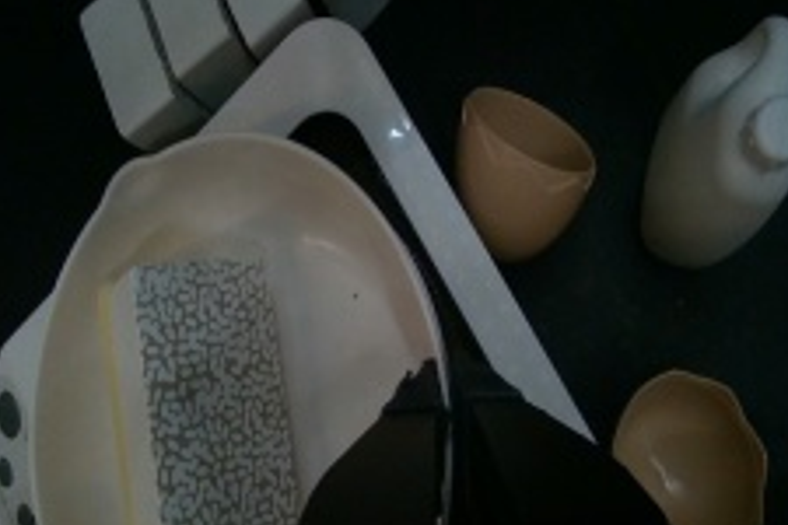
(1) Give me the width of the small cup at 523,166, please.
A) 14.6 inches
B) 1.6 inches
C) 3.4 inches
D) 7.0 inches
Solution: B)
(2) I need to know which of the small cup at 523,166 and the white bottle at 733,131 is farther from the camera.
A) the small cup
B) the white bottle
Solution: A)
(3) Please compute the straight-line distance between the small cup at 523,166 and the white bottle at 733,131.
A) 5.8 inches
B) 3.7 inches
C) 1.5 inches
D) 2.4 inches
Solution: D)
